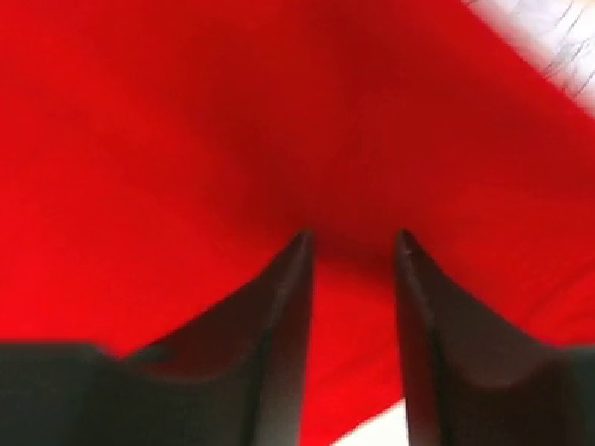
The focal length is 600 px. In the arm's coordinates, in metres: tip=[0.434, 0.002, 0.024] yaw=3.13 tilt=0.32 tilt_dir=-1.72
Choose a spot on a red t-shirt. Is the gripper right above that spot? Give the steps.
Red t-shirt: at (160, 58)
Going straight down, the gripper lands at: (351, 220)
Offset right in the picture ≈ -0.042 m
Offset up in the picture ≈ 0.046 m
Picture right, in the arm's axes = (cos(yaw), sin(yaw)) = (cos(3.13), sin(3.13)) = (-1.000, 0.012)
Picture up, in the arm's axes = (-sin(yaw), cos(yaw)) = (-0.012, -1.000)
Move = offset right * picture right + offset up * picture up = -0.042 * (-1.000, 0.012) + 0.046 * (-0.012, -1.000) = (0.041, -0.047) m
New position = tip + move = (0.434, 0.002) + (0.041, -0.047) = (0.475, -0.045) m
Length of the move = sqrt(0.041^2 + (-0.047)^2) = 0.062 m
Lined up (within 0.02 m)? 0.062 >= 0.02, so no
